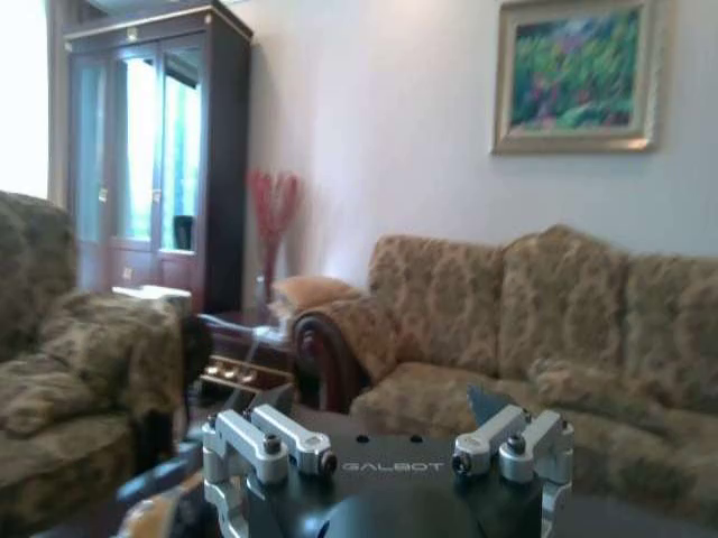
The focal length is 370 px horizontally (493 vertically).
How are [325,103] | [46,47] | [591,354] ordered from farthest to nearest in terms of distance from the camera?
[46,47], [325,103], [591,354]

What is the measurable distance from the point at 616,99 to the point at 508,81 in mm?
557

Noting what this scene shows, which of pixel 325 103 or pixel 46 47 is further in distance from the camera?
pixel 46 47

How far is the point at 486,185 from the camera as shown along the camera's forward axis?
2189 mm

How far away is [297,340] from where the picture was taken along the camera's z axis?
159.3 cm

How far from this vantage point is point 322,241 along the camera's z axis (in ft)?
8.467

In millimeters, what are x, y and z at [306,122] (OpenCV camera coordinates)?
(-409, -814, 2624)

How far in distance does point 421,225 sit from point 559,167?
81.7cm

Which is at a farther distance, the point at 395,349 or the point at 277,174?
the point at 277,174

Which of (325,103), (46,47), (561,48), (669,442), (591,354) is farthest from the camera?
(46,47)

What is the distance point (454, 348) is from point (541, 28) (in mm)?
1449

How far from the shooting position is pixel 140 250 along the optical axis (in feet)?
8.703

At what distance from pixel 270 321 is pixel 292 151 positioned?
1014mm

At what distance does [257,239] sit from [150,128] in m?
1.018

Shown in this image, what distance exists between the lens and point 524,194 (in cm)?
211.3

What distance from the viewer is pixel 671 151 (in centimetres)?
186.7

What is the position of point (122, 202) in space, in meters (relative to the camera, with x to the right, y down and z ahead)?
(-1.853, -0.408, 2.780)

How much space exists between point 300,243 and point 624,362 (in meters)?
1.982

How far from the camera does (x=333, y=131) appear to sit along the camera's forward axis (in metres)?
2.550

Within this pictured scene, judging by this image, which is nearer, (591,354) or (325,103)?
(591,354)

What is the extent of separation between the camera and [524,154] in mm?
2111

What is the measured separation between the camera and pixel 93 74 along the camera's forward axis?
2.848 meters

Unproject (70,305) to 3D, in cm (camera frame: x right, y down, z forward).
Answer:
(-110.3, 9.2, 135.4)
